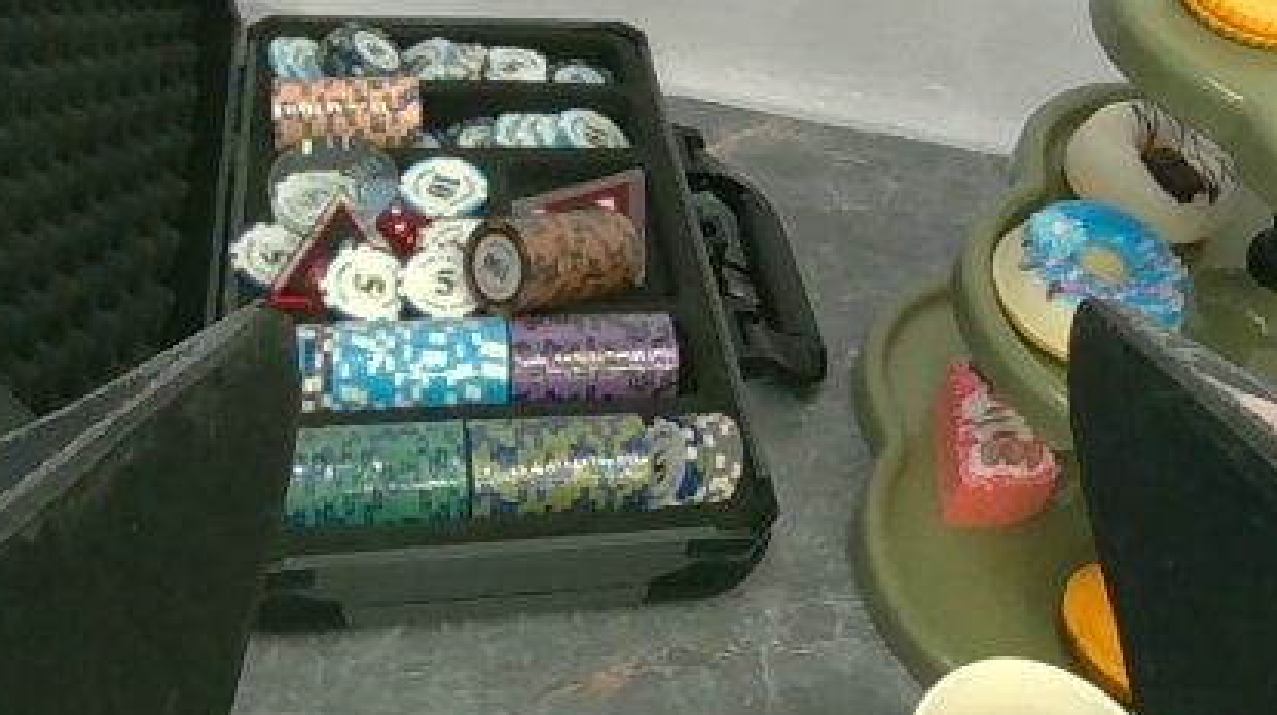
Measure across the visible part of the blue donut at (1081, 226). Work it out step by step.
Actual size ~ 6.1 cm
Opposite edges: (1023, 236), (1184, 279)
Apparent size = sqrt((1184 - 1023)**2 + (279 - 236)**2) = 167 px
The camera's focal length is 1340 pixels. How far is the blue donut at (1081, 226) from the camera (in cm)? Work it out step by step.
Distance = focal length * actual size / apparent size = 1340 * 6.1 / 167 = 48.9 cm
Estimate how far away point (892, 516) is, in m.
0.564
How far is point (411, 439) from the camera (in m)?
0.487
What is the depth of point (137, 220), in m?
0.532
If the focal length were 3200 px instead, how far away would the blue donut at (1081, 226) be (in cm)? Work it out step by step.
Distance = focal length * actual size / apparent size = 3200 * 6.1 / 167 = 116.9 cm
